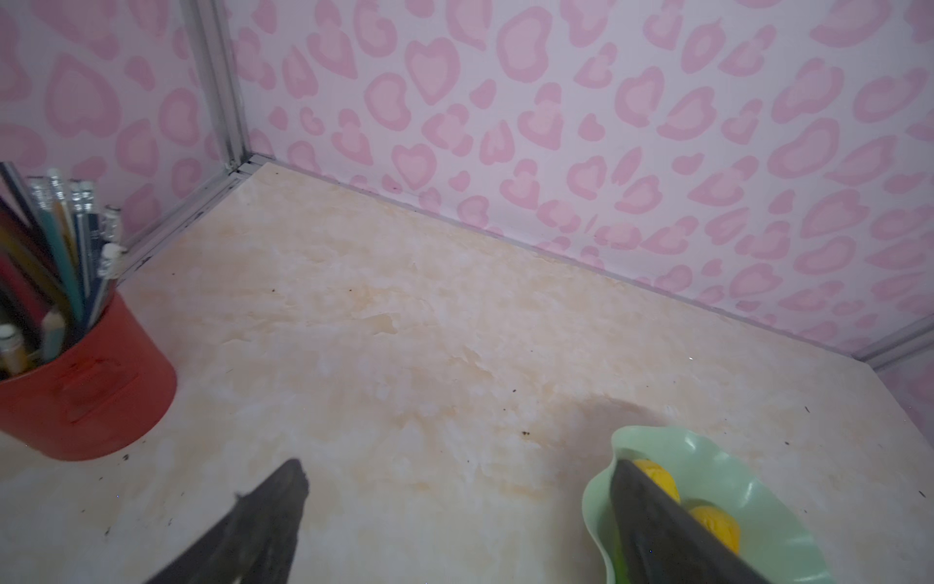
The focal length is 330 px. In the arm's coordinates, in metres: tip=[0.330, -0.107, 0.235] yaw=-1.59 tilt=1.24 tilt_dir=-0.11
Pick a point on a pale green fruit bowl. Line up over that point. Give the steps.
Pale green fruit bowl: at (780, 550)
Spot straight below the gripper: (376, 570)
Offset right in the image ≈ 0.351 m
Offset up in the image ≈ 0.014 m
Image right, in the arm's axes = (cos(yaw), sin(yaw)) = (cos(-1.59), sin(-1.59)) = (-0.019, -1.000)
Image up, in the arm's axes = (-sin(yaw), cos(yaw)) = (1.000, -0.019)
Move = offset right · image right + offset up · image up = 0.351 · (-0.019, -1.000) + 0.014 · (1.000, -0.019) = (0.007, -0.351) m
New position = tip + move = (0.330, -0.107) + (0.007, -0.351) = (0.337, -0.458) m
Length of the move = √(0.007² + (-0.351)²) = 0.351 m
Lined up before the move (within 0.02 m)? 0.351 ≥ 0.02, so no
